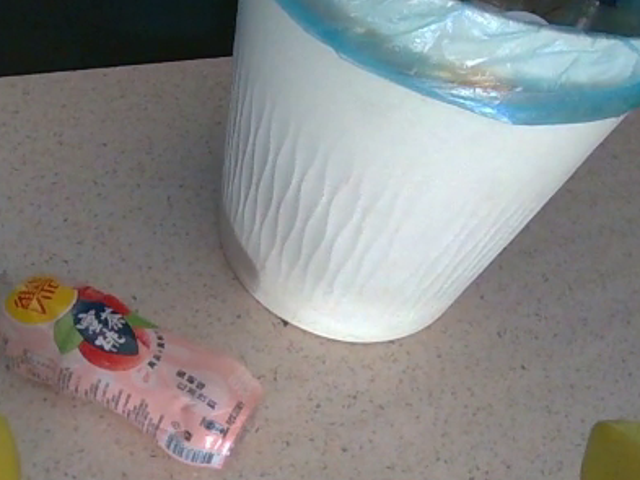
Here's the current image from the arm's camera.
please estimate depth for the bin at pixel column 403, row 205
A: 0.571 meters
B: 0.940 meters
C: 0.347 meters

C

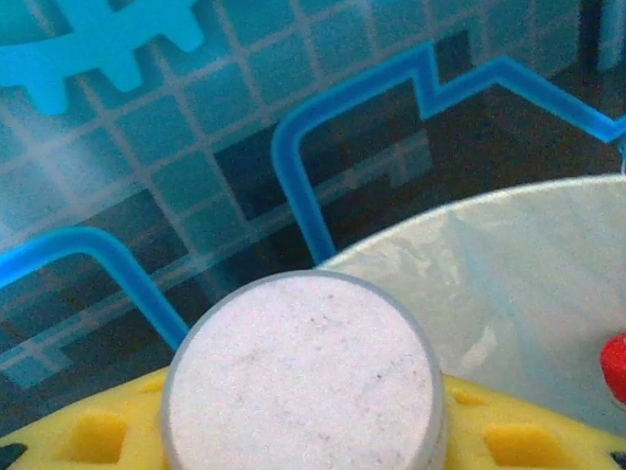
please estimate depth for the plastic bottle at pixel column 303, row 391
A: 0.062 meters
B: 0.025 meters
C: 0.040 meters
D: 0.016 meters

A

